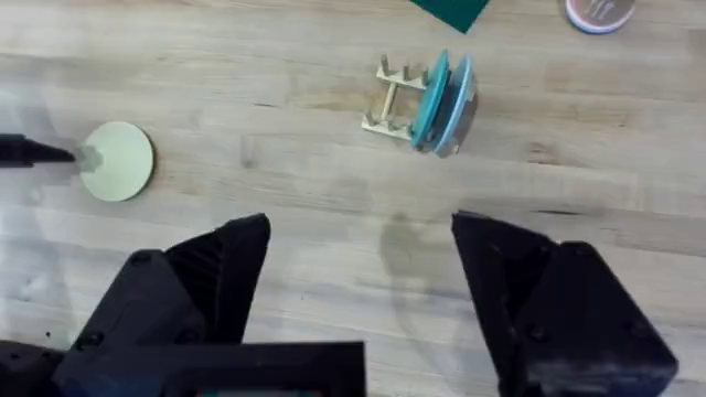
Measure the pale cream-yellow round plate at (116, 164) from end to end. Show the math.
Physical size ≈ 11.6 cm
Edges: (116, 121), (116, 201)
Apparent size = 201 − 121 = 80 px
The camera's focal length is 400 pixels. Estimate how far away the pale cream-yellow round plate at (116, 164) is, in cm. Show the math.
Depth = focal length × physical size / apparent size = 400 × 11.6 / 80 = 58.0 cm
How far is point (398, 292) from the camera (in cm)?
51.5
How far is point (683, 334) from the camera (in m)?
0.466
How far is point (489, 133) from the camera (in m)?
0.513
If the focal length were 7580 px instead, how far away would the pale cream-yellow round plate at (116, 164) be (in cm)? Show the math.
Depth = focal length × physical size / apparent size = 7580 × 11.6 / 80 = 1099.1 cm
